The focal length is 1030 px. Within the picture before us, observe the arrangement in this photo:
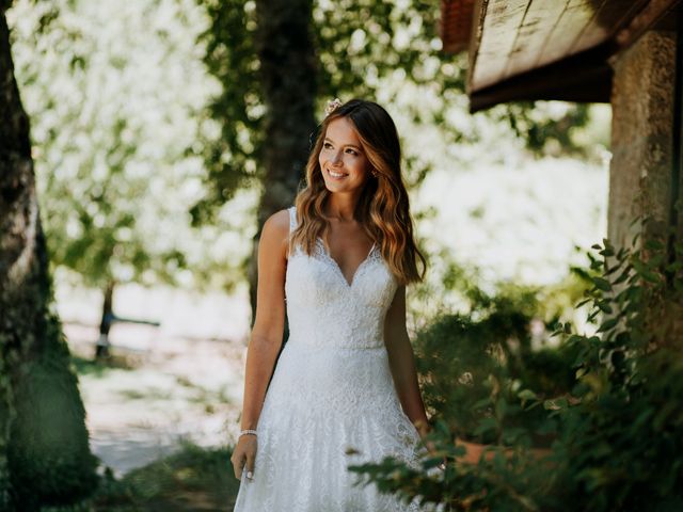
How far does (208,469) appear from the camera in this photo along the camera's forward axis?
25.6ft

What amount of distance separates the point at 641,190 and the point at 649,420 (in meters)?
2.60

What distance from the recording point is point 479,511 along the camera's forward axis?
235 cm

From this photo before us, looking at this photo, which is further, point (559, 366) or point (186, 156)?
point (186, 156)

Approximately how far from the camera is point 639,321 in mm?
2812

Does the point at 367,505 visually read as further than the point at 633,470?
Yes

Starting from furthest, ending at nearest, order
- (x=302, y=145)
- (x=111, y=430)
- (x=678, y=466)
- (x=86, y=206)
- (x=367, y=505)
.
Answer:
(x=86, y=206), (x=111, y=430), (x=302, y=145), (x=367, y=505), (x=678, y=466)

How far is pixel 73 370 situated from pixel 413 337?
2398mm

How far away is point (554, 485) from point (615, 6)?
322 centimetres

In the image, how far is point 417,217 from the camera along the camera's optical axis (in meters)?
10.5

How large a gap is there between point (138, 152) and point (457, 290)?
736 cm

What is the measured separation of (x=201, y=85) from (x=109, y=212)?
8.39ft

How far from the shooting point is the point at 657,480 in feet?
6.76

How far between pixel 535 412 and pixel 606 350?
390cm

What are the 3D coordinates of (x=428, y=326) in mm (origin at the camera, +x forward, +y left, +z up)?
(7383, -623, -509)

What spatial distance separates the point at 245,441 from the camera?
3.40 m

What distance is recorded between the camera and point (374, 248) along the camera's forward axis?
362cm

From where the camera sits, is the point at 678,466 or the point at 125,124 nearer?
the point at 678,466

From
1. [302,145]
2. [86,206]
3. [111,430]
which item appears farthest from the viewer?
[86,206]

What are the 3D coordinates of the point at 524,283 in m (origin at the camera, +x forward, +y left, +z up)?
(12.70, -2.26, -0.34)

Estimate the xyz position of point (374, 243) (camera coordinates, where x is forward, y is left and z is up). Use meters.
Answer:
(3.66, -0.12, 0.04)

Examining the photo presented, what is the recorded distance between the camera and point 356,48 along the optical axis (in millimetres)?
11484

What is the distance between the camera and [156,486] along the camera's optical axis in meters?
7.42
